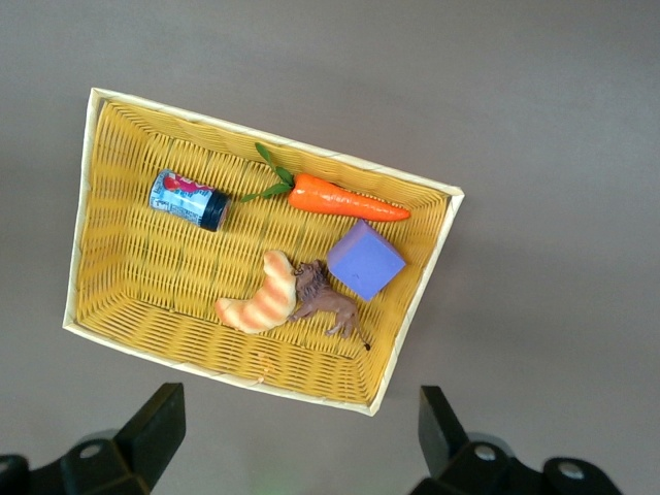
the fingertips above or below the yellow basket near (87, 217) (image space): below
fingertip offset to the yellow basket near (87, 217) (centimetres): 25.3 to the left / 6.3 up / 27.7 forward
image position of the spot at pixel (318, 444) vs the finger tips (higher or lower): lower
